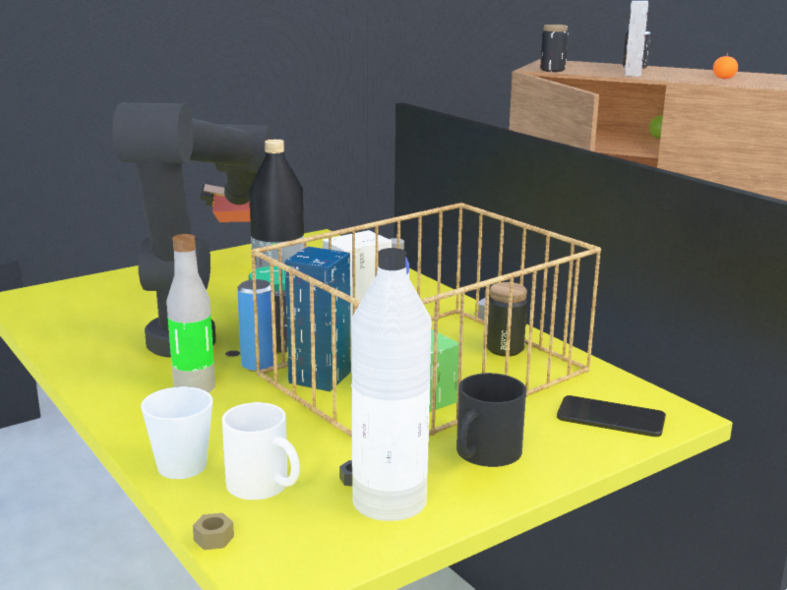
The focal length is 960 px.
- Which is nearer to the camera, would you say: the cup seen at x=179, y=435 or the phone seen at x=612, y=416?
= cup
- Please report the distance between the lens and the box seen at x=337, y=277. Give it in m. Digits only.
= 1.37
- Does the mug seen at x=257, y=451 lie beyond 2 m of the camera? (Y/N)
= N.
- Distance between the mug seen at x=257, y=451 and the box seen at x=337, y=277 please
Give it in m. Digits only.
= 0.33
- Who is nearer to the camera, the spot at x=629, y=498 or the spot at x=226, y=394?
= spot at x=226, y=394
- what is distance between the cup seen at x=179, y=435 and the spot at x=406, y=327
Give it in m. Digits only.
= 0.33
